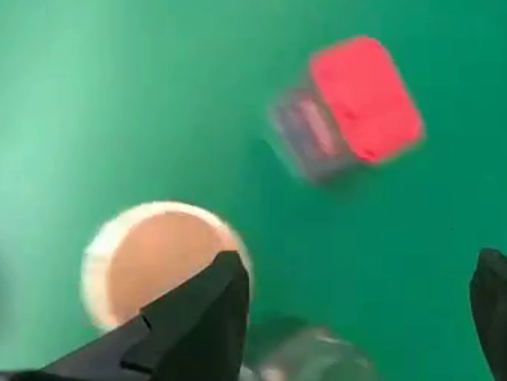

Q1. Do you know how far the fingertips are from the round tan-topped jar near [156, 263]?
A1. 107mm

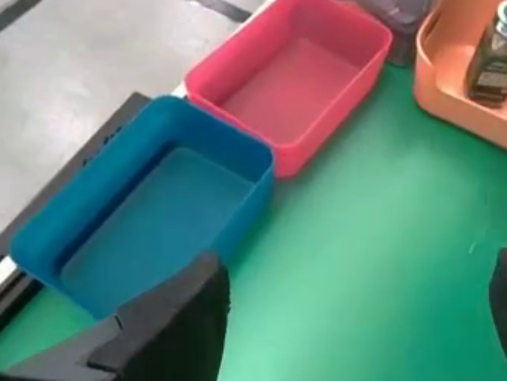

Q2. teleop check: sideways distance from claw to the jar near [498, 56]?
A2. 166mm right

